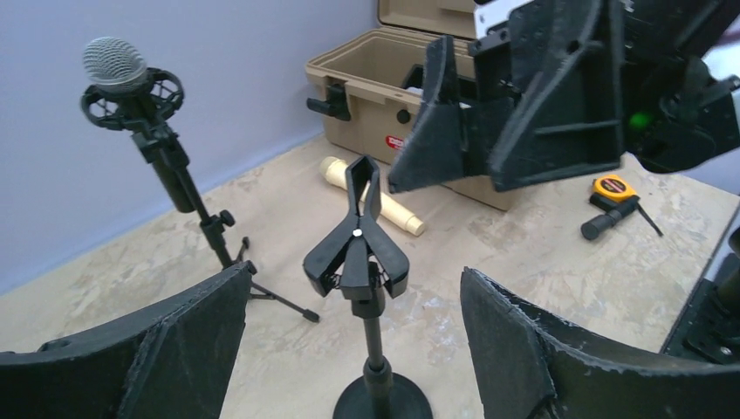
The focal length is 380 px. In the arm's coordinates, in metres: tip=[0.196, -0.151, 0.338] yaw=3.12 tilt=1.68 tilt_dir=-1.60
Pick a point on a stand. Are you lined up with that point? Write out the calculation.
Stand: pixel (381, 396)
Where the gripper would land if lowered vertically: below the picture
Error right in the picture: about 0.000 m
Error up in the picture: about 0.041 m
Picture right, in the arm's axes = (cos(yaw), sin(yaw)) = (cos(3.12), sin(3.12)) = (-1.000, 0.022)
Picture up, in the arm's axes = (-sin(yaw), cos(yaw)) = (-0.022, -1.000)
Move = error right * picture right + error up * picture up = 0.000 * (-1.000, 0.022) + 0.041 * (-0.022, -1.000) = (-0.001, -0.041) m
New position = tip + move = (0.196, -0.151) + (-0.001, -0.041) = (0.195, -0.192) m
Distance to move = sqrt((-0.001)^2 + (-0.041)^2) = 0.041 m
Lined up (within 0.02 m)? 0.041 >= 0.02, so no
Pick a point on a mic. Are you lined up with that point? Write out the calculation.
Mic: pixel (124, 80)
Where the gripper would land if lowered vertically: below the picture
Error right in the picture: about -0.228 m
Error up in the picture: about 0.246 m
Picture right, in the arm's axes = (cos(yaw), sin(yaw)) = (cos(3.12), sin(3.12)) = (-1.000, 0.022)
Picture up, in the arm's axes = (-sin(yaw), cos(yaw)) = (-0.022, -1.000)
Move = error right * picture right + error up * picture up = -0.228 * (-1.000, 0.022) + 0.246 * (-0.022, -1.000) = (0.223, -0.251) m
New position = tip + move = (0.196, -0.151) + (0.223, -0.251) = (0.419, -0.402) m
Distance to move = sqrt(0.223^2 + (-0.251)^2) = 0.336 m
Lined up (within 0.02 m)? 0.336 >= 0.02, so no
